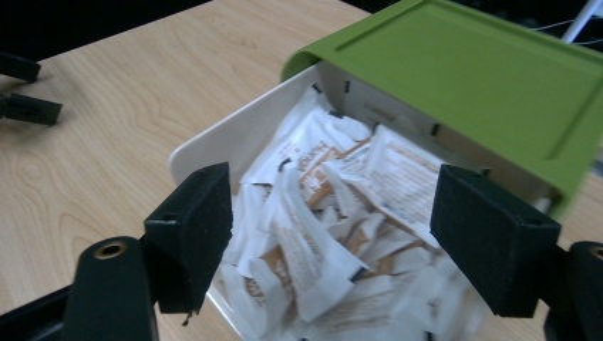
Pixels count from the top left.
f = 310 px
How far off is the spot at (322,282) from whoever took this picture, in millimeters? 135 millimeters
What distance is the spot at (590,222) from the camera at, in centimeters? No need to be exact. 25 centimeters
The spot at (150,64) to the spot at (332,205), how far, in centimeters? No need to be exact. 33 centimeters
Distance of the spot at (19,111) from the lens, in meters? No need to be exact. 0.28 meters
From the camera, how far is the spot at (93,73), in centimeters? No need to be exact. 37 centimeters
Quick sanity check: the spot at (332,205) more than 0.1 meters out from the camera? Yes
